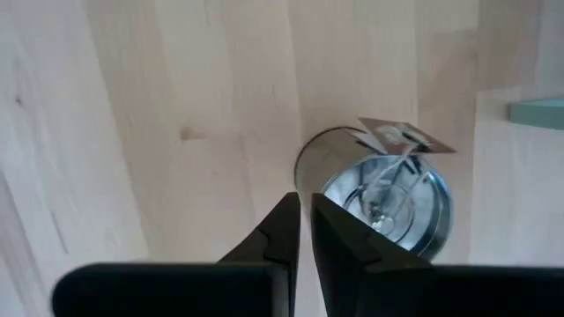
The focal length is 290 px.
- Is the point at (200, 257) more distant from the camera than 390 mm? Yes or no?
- No
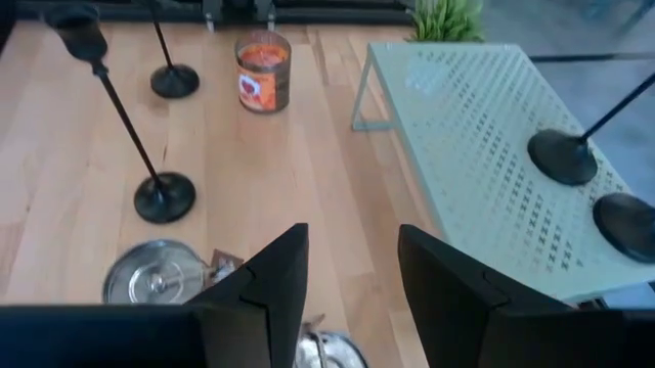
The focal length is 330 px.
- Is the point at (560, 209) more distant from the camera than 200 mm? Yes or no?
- Yes
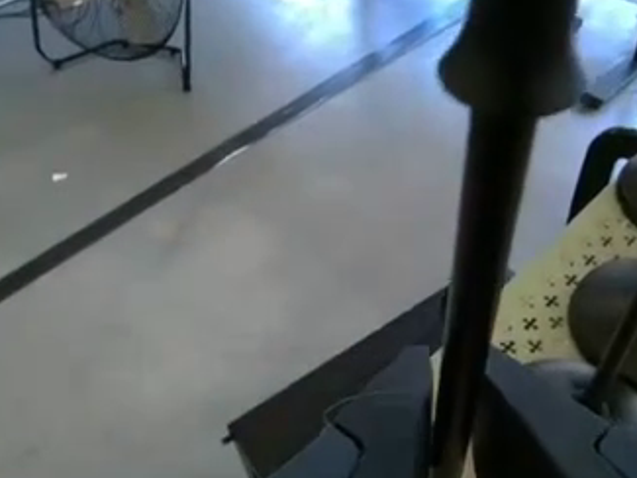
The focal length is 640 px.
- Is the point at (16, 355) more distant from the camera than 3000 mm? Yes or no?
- No
